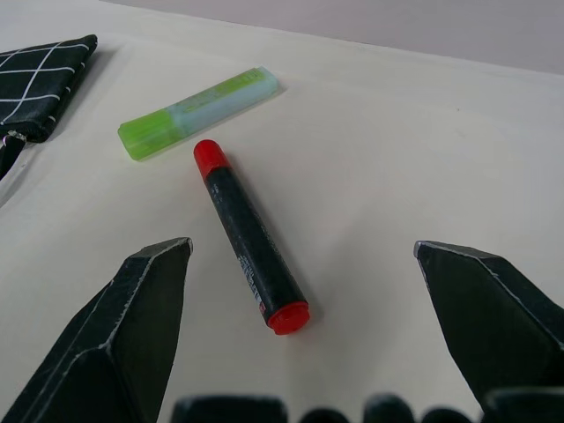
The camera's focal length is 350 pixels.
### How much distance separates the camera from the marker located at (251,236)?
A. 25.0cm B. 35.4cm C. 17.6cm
C. 17.6cm

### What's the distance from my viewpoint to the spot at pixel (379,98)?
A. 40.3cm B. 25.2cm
B. 25.2cm

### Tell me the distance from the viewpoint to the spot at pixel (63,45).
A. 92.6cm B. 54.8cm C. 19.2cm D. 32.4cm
D. 32.4cm

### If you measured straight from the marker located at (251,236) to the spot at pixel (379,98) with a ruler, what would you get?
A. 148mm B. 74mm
A. 148mm

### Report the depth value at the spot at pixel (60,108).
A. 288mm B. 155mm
A. 288mm

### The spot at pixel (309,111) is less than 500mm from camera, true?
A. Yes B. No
A. Yes

